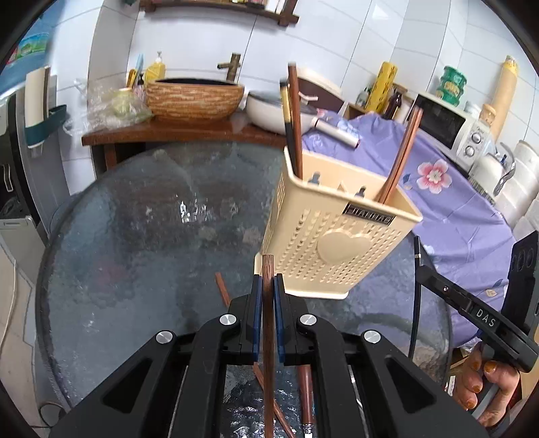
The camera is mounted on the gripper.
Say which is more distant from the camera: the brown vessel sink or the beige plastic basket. The brown vessel sink.
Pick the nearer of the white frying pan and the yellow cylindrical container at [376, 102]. The white frying pan.
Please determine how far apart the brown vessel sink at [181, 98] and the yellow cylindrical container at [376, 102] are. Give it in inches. 40.3 inches.
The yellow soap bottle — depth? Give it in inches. 24.9 inches.
